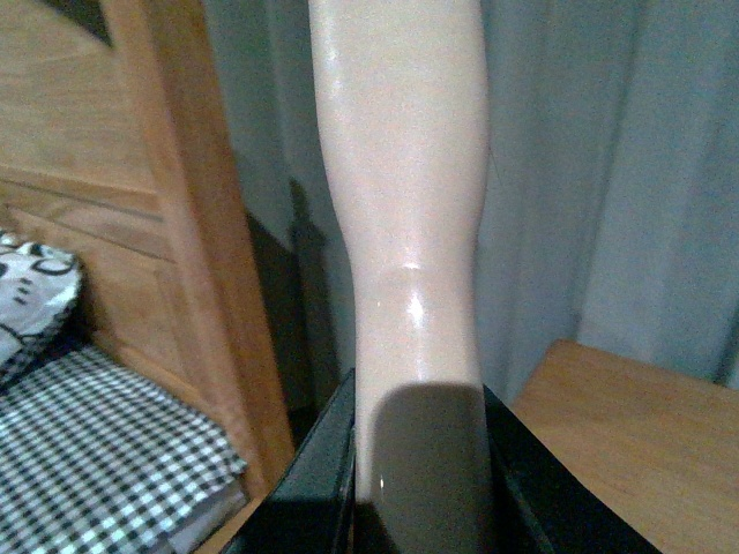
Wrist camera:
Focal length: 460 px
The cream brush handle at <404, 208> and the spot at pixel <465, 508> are 50 millimetres apart.
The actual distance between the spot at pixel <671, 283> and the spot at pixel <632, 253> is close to 61 millimetres.
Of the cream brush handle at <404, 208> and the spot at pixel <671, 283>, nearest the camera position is the cream brush handle at <404, 208>.
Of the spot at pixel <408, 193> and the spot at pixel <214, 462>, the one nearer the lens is the spot at pixel <408, 193>.
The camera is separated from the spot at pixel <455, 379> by 73 millimetres.
